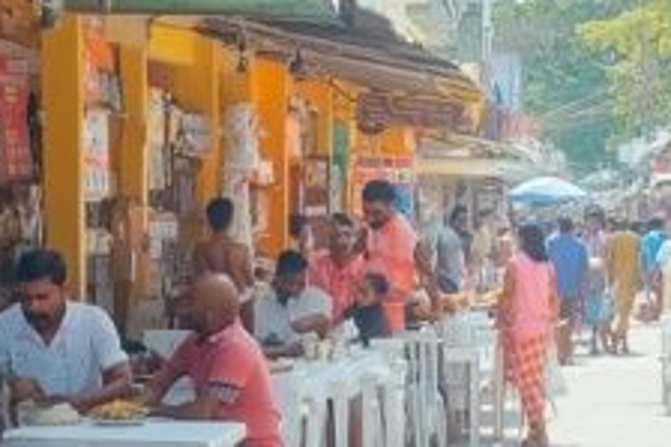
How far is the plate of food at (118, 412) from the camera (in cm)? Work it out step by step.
Opposite edges: (89, 411), (149, 411)
Actual size ≈ 24.3 cm
Size in pixels = 149 - 89 = 60 px
Focal length ≈ 2240 px
Depth = focal length · actual size / size in pixels = 2240 · 24.3 / 60 = 907.2 cm
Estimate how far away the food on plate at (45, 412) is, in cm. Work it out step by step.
Opposite edges: (16, 416), (82, 416)
Actual size ≈ 26.8 cm
Size in pixels = 82 - 16 = 66 px
Depth = focal length · actual size / size in pixels = 2240 · 26.8 / 66 = 909.6 cm
